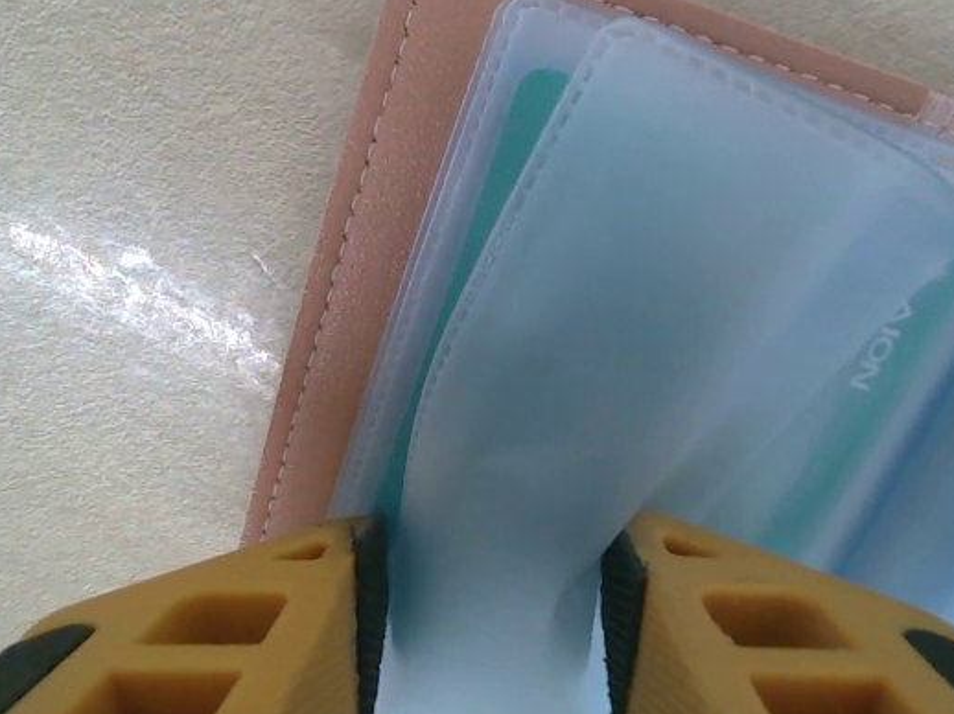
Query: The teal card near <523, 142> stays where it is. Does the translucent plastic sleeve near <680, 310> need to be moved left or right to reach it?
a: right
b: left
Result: b
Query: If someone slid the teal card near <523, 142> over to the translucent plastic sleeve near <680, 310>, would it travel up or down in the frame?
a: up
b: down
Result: b
